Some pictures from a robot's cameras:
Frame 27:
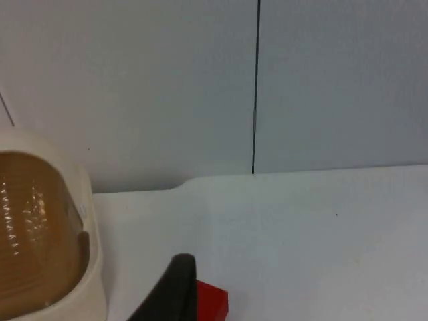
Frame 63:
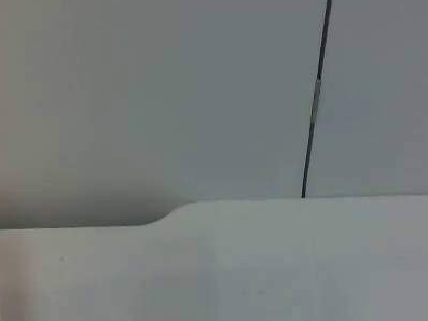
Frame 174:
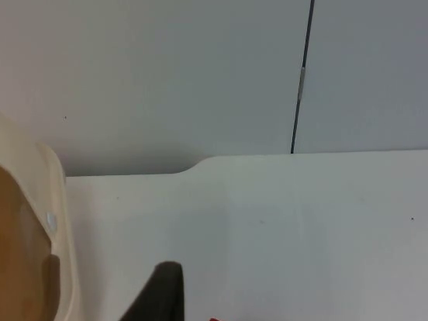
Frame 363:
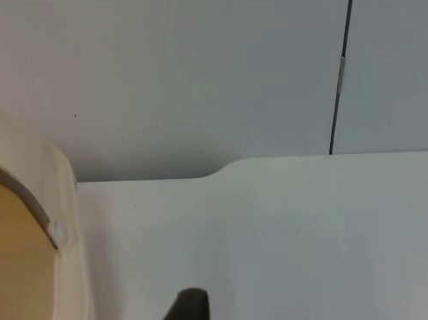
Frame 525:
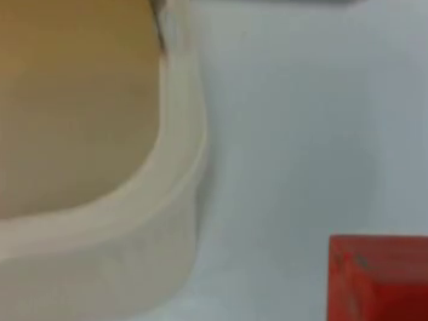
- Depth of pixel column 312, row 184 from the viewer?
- Pixel column 312, row 184 sits about 50 centimeters away.
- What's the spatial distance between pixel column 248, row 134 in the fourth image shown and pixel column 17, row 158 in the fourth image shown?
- approx 30 centimeters
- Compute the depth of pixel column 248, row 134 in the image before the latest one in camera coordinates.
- It's roughly 61 centimeters from the lens.
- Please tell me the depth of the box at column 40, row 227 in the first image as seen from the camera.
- I'd say 43 centimeters.
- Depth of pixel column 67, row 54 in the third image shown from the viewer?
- Looks like 52 centimeters.
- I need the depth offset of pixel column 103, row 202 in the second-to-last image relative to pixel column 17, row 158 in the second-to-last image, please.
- Close to 25 centimeters.
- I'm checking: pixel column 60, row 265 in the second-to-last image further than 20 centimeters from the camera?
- yes
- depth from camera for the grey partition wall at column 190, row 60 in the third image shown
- Close to 53 centimeters.
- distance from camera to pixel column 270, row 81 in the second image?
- Roughly 54 centimeters from the viewpoint.
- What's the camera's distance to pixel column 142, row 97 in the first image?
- 64 centimeters from the camera.
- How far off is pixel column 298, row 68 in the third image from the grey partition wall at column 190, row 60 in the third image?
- roughly 12 centimeters
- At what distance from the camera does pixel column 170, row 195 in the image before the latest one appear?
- 61 centimeters, roughly.
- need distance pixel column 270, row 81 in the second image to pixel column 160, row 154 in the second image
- Looks like 13 centimeters.
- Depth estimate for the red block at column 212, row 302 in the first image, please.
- About 51 centimeters.
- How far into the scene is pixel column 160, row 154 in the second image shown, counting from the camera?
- It's roughly 60 centimeters from the lens.
